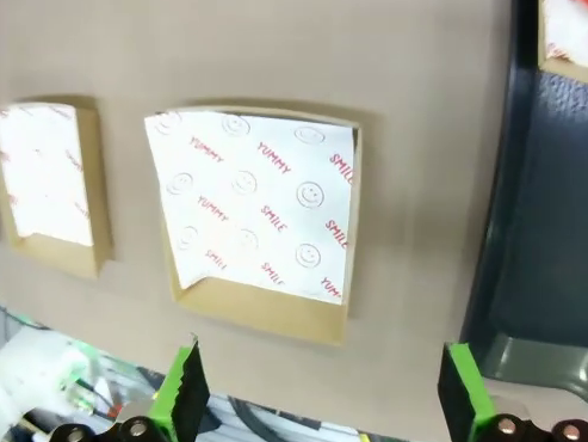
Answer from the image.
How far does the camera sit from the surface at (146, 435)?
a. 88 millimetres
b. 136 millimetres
a. 88 millimetres
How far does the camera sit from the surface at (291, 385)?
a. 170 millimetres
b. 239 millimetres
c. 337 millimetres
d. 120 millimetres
c. 337 millimetres
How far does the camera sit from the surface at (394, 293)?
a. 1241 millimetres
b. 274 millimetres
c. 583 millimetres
b. 274 millimetres
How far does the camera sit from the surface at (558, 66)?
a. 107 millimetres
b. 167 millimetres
b. 167 millimetres
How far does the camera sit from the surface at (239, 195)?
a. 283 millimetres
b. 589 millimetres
a. 283 millimetres
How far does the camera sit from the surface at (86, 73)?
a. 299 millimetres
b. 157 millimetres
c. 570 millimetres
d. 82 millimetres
a. 299 millimetres
